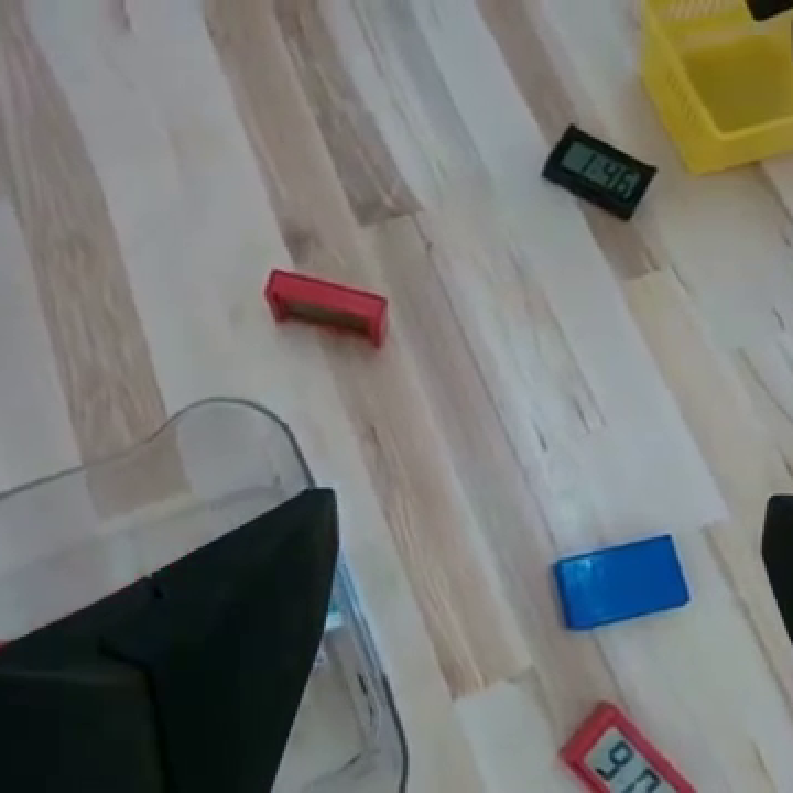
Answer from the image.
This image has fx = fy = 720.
Q: Quick check: fingertips to the black rectangle located at (591, 168), along the approach axis, how far, in mm? Roughly is fine. Just the number.
A: 366
Q: By how much, and which way, is the red block located at (346, 309) off to the side of the gripper, in mm? Roughly is fine. Just the number. Count right as positive.
A: -83
Q: How much left-right adjustment before the fingers are lined up with the grey digit display located at (615, 761), in mm? Roughly is fine. Just the number. Use signs: + is right.
A: 51
Q: What planar move lines the claw up with the black rectangle located at (591, 168), no forward motion, in mm? Roughly is fine. Just the number. Count right and down as positive.
A: 54, -35
Q: to reach the blue block located at (622, 582) the gripper should move how much each direction in its frame
Measure in mm. Roughly is fine. Just the number. Positive means right and down and forward.
A: 58, 156, 208
Q: Homework: in the wrist camera image, how far above or below the gripper axis is the grey digit display located at (615, 761), in mm? Roughly is fine. Just the number. Count down as positive.
A: 222
Q: Tool tip moves 80 millimeters along its heading. Still short of the grey digit display located at (615, 761) afterwards? True or false?
A: True.
